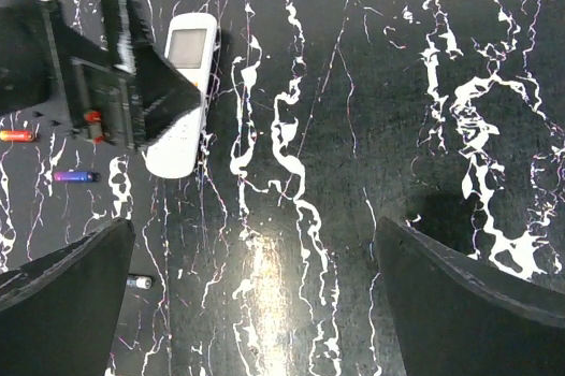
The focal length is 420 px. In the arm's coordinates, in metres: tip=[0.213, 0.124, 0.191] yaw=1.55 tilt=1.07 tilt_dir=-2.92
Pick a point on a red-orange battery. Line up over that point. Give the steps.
Red-orange battery: pixel (5, 134)
Where the gripper would land: (356, 235)
Offset right in the image ≈ -0.370 m
Offset up in the image ≈ 0.112 m
Image right, in the arm's axes = (cos(yaw), sin(yaw)) = (cos(1.55), sin(1.55)) = (0.021, 1.000)
Image up, in the arm's axes = (-sin(yaw), cos(yaw)) = (-1.000, 0.021)
Move = offset right × image right + offset up × image up = -0.370 × (0.021, 1.000) + 0.112 × (-1.000, 0.021) = (-0.120, -0.368) m
New position = tip + move = (0.213, 0.124) + (-0.120, -0.368) = (0.093, -0.244) m
Length of the move = √((-0.120)² + (-0.368)²) = 0.387 m
Already lined up (within 0.02 m)? 0.387 ≥ 0.02, so no
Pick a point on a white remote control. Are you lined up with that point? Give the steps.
White remote control: pixel (171, 156)
Where the gripper would land: (356, 235)
Offset right in the image ≈ -0.148 m
Offset up in the image ≈ 0.068 m
Image right, in the arm's axes = (cos(yaw), sin(yaw)) = (cos(1.55), sin(1.55)) = (0.021, 1.000)
Image up, in the arm's axes = (-sin(yaw), cos(yaw)) = (-1.000, 0.021)
Move = offset right × image right + offset up × image up = -0.148 × (0.021, 1.000) + 0.068 × (-1.000, 0.021) = (-0.071, -0.147) m
New position = tip + move = (0.213, 0.124) + (-0.071, -0.147) = (0.142, -0.023) m
Length of the move = √((-0.071)² + (-0.147)²) = 0.163 m
Lined up (within 0.02 m)? 0.163 ≥ 0.02, so no
